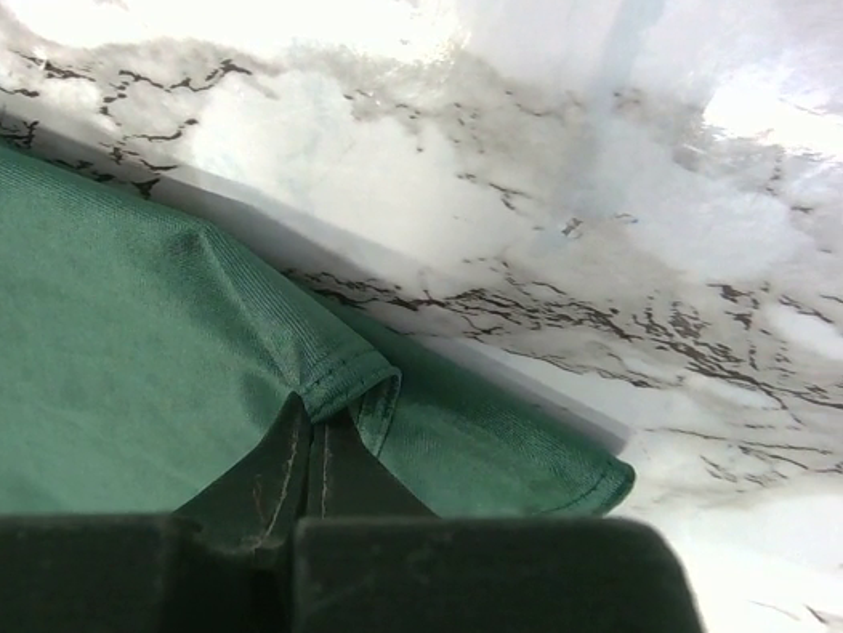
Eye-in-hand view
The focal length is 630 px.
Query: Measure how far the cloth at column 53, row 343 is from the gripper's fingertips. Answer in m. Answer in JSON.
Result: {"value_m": 0.084}
